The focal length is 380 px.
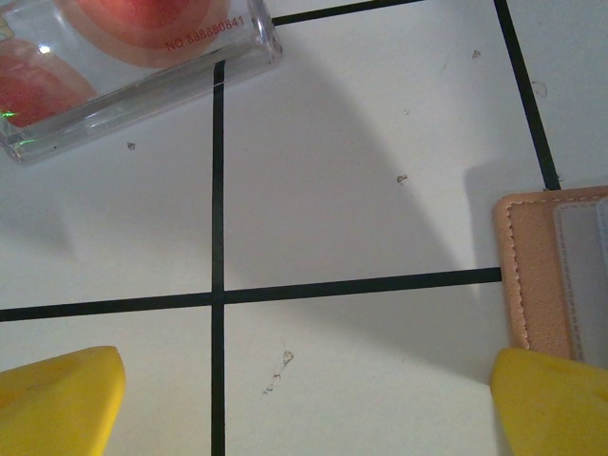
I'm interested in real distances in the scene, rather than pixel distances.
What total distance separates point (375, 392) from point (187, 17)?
125mm

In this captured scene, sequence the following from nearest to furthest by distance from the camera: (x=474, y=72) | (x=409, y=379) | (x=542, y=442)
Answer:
(x=542, y=442)
(x=409, y=379)
(x=474, y=72)

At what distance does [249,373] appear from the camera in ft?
0.344

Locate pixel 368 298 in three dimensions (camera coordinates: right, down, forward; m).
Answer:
(0.019, 0.019, 0.106)

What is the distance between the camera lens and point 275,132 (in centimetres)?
12.5

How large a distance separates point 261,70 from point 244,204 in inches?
1.99

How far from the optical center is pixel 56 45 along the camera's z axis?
11.5 centimetres

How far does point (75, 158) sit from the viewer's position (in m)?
0.135

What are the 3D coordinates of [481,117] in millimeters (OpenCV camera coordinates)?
(55, -35, 116)

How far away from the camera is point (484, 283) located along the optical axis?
0.335ft

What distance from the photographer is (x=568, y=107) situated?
0.112 metres

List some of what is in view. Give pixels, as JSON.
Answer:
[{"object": "clear case", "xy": [133, 57]}]

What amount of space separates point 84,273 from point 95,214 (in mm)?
20

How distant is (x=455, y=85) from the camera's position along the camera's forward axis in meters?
0.120

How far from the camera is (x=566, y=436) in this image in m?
0.070

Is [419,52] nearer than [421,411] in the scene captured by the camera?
No

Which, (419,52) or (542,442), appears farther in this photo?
(419,52)

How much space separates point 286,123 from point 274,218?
0.033 m
